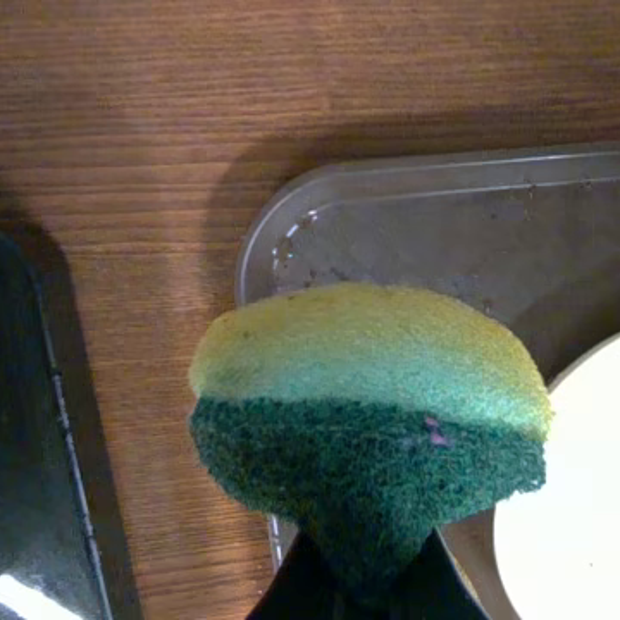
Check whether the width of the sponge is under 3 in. yes
